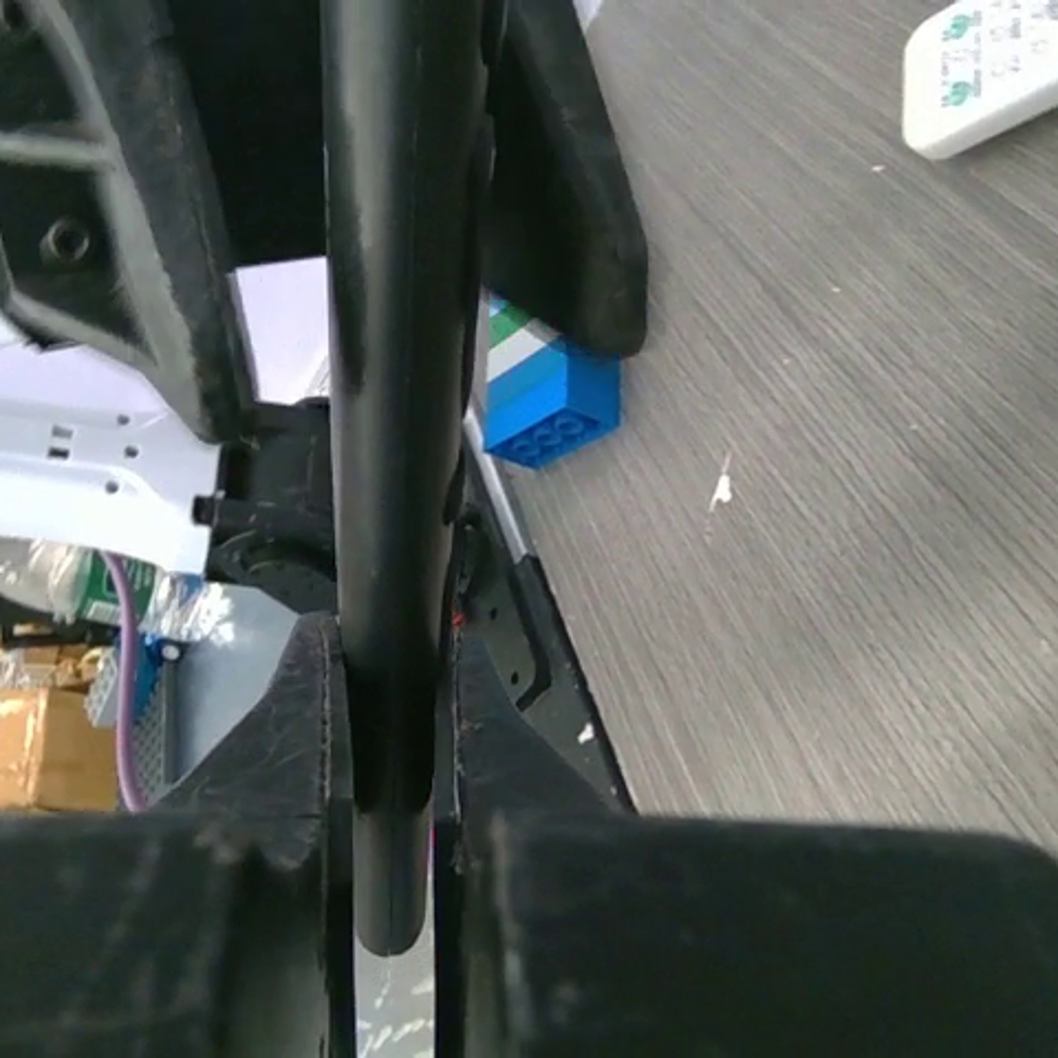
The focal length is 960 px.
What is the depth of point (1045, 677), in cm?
25.3
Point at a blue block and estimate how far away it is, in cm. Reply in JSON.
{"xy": [552, 402], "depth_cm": 43.1}
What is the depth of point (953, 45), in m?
0.298
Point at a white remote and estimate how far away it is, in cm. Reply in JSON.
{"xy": [1006, 56], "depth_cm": 28.2}
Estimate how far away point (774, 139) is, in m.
0.390
